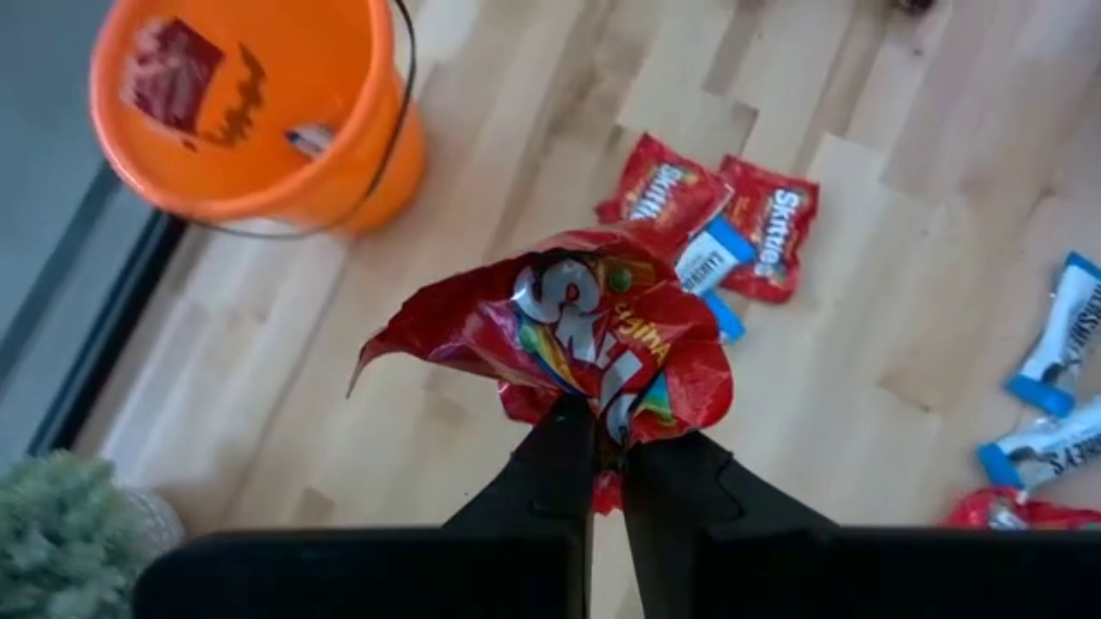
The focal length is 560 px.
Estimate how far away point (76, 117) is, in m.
1.480
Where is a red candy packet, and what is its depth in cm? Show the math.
Pixel: (585, 336)
Opposite edges: (412, 296), (726, 356)
Size in the image = √((726 - 412)² + (356 - 296)²) = 320 px
Physical size ≈ 5.8 cm
Depth = focal length · physical size / size in the image = 560 · 5.8 / 320 = 10.2 cm
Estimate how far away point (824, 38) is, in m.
0.375
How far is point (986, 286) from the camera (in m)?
0.337
